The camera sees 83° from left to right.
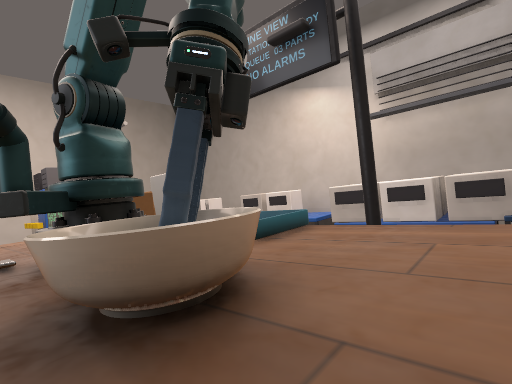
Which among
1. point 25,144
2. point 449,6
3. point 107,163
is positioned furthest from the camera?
point 449,6

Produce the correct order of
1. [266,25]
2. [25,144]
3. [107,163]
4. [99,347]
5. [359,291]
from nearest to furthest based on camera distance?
[99,347], [359,291], [25,144], [107,163], [266,25]

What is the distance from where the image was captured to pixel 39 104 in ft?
15.061

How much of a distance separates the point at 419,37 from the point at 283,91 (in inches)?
75.71

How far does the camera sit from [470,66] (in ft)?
9.890

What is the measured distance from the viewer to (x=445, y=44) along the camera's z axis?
3.088m

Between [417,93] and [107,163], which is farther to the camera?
[417,93]

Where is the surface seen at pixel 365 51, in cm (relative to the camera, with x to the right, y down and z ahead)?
(139.8, -179.3, 369.7)

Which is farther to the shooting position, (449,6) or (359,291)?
(449,6)

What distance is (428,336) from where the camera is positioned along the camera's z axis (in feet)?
0.381

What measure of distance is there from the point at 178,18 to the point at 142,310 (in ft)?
0.696

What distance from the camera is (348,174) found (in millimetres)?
3951

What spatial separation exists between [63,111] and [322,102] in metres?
4.130

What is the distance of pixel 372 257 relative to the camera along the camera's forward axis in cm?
24.4

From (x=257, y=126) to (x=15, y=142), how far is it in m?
4.798

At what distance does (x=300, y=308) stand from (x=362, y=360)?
0.174 feet

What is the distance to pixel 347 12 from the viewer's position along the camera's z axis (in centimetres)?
142.3

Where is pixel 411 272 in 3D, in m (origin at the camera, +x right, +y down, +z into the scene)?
(0.105, 0.054, 0.195)

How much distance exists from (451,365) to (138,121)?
6384 mm

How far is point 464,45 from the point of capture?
298.4 centimetres

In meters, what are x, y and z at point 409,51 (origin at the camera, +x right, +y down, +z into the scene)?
(1.757, -1.608, 3.315)

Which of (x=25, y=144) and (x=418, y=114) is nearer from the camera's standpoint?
(x=25, y=144)

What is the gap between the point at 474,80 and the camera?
9.844 ft
